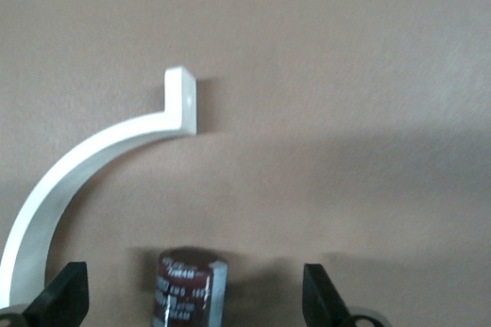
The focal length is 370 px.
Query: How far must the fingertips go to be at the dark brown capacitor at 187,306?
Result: approx 0.9 inches
